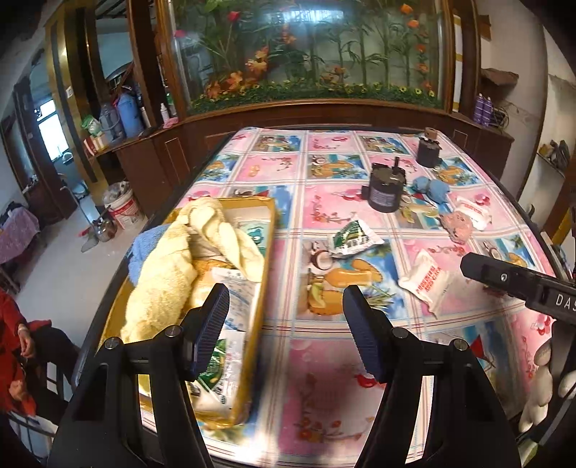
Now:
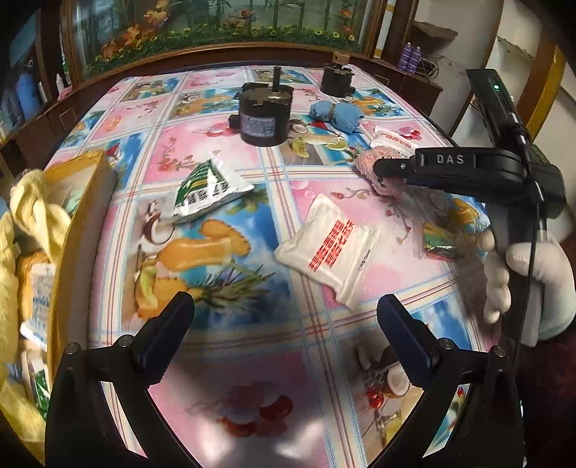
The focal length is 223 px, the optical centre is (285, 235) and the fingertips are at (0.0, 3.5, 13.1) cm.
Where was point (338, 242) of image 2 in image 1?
[431, 278]
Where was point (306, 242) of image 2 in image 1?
[414, 277]
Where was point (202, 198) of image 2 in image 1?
[354, 245]
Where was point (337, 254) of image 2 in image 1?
[431, 285]
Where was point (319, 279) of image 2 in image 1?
[421, 298]
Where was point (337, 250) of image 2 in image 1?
[431, 283]
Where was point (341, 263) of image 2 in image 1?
[433, 290]
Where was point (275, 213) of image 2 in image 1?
[396, 259]
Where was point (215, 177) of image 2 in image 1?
[361, 232]
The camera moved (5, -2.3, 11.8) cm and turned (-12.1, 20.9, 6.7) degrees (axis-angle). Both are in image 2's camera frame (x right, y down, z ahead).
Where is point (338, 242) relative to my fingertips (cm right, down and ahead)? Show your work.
Same point in image 1: (431, 278)
Lens distortion: too large to triangulate
Depth: about 16.3 cm
Right of the camera = (x - centre x) * depth / focal length = (338 - 285) * 16.3 / 223 = 3.9 cm
Down from the camera = (y - centre y) * depth / focal length = (242 - 235) * 16.3 / 223 = 0.5 cm
Offset = (right, down, depth) - fingertips = (3.9, 0.5, 16.3) - (0.0, 3.5, 13.1) = (3.9, -3.0, 3.2) cm
Between the fingers? no
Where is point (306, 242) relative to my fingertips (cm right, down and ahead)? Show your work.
Same point in image 1: (414, 277)
Lens distortion: too large to triangulate
Depth: about 15.9 cm
Right of the camera = (x - centre x) * depth / focal length = (306 - 285) * 15.9 / 223 = 1.5 cm
Down from the camera = (y - centre y) * depth / focal length = (242 - 235) * 15.9 / 223 = 0.5 cm
Offset = (right, down, depth) - fingertips = (1.5, 0.5, 15.9) - (0.0, 3.5, 13.1) = (1.5, -3.0, 2.8) cm
Between the fingers? no
